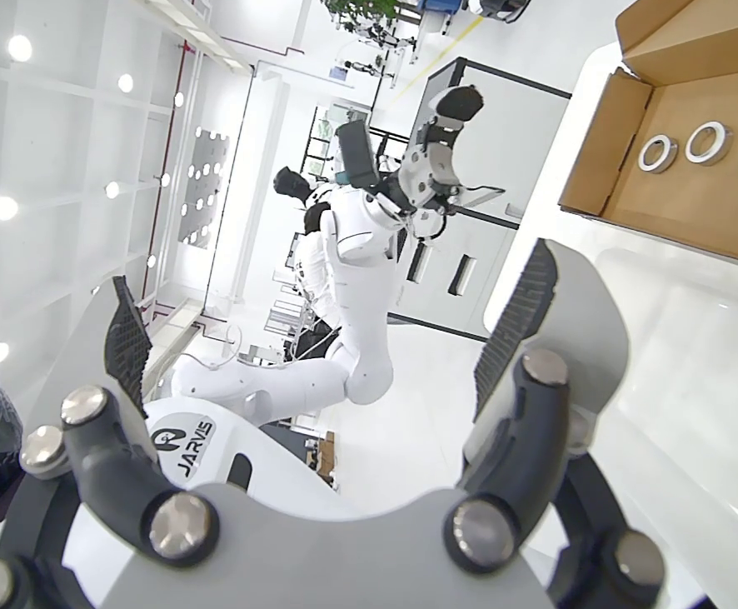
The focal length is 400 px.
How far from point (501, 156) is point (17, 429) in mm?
1118

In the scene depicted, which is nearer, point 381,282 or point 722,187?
point 722,187

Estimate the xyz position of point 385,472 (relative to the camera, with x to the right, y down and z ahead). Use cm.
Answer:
(9.4, 144.0, 355.4)

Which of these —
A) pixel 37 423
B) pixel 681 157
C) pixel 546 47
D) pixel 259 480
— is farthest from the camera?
pixel 546 47

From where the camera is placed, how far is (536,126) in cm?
104.1

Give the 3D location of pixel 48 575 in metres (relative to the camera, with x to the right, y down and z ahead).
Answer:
(-0.054, 0.046, 0.065)

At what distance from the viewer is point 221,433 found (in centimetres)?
39.9

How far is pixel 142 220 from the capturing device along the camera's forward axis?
18.030 ft

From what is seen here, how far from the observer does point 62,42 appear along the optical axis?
3222 mm

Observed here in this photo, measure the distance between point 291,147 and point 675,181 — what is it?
615.6cm

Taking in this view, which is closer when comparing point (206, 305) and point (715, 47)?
point (715, 47)

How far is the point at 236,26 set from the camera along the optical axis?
5.329 metres

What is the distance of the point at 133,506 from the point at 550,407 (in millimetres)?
76

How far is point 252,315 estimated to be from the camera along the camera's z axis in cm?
661.2

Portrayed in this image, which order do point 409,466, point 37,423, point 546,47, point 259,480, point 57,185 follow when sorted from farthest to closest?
point 57,185, point 409,466, point 546,47, point 259,480, point 37,423

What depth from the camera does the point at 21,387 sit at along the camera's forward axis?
3.888m

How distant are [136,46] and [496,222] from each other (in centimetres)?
526.3

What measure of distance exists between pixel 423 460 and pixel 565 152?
2.660m

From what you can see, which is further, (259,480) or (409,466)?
(409,466)

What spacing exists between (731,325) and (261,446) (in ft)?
1.629

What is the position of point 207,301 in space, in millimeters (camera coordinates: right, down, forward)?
(-2765, -11, 6501)

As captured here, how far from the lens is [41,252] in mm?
3745

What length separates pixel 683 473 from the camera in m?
0.426
